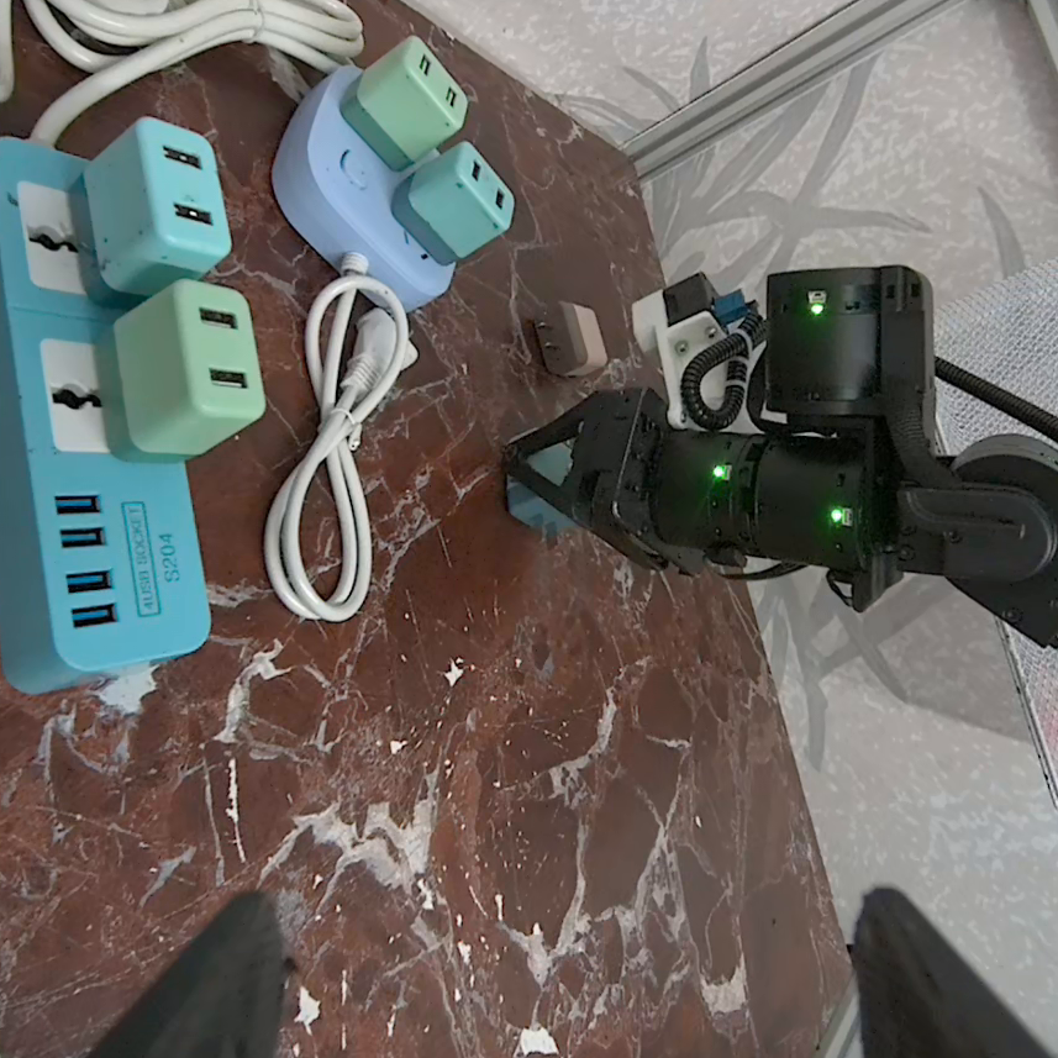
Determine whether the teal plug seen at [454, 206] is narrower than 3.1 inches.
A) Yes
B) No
A)

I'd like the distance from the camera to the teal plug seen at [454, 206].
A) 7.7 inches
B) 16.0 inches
B)

